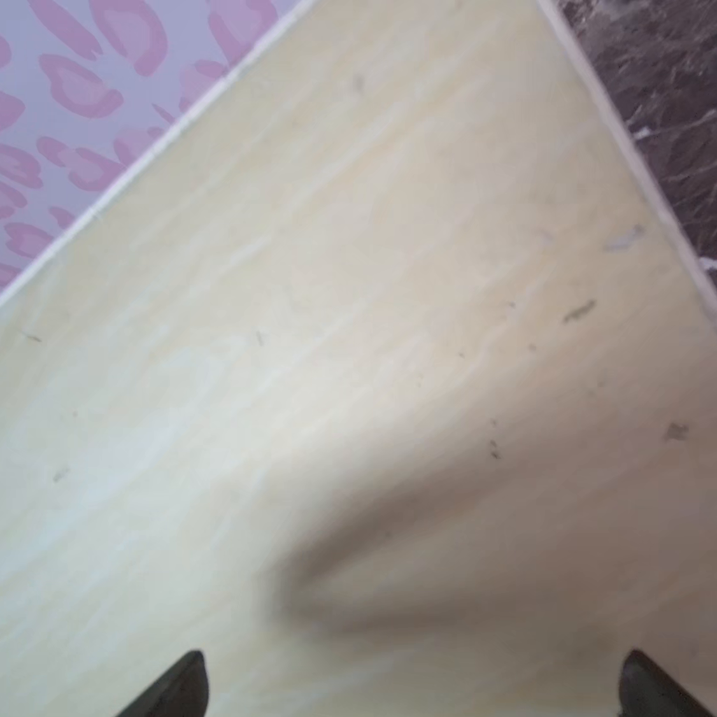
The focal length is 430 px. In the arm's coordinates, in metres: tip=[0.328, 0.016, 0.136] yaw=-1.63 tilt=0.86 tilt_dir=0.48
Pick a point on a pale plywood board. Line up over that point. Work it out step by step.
Pale plywood board: pixel (356, 428)
Spot straight below the gripper: (435, 616)
Offset right in the picture ≈ -0.008 m
Offset up in the picture ≈ 0.041 m
Picture right, in the arm's axes = (cos(yaw), sin(yaw)) = (cos(-1.63), sin(-1.63)) = (-0.059, -0.998)
Picture up, in the arm's axes = (-sin(yaw), cos(yaw)) = (0.998, -0.059)
Move = offset right · picture right + offset up · picture up = -0.008 · (-0.059, -0.998) + 0.041 · (0.998, -0.059) = (0.041, 0.006) m
Goal = tip + move = (0.328, 0.016) + (0.041, 0.006) = (0.369, 0.022) m
Distance to move = √(0.041² + 0.006²) = 0.041 m
Already lined up (within 0.02 m)? 0.041 ≥ 0.02, so no
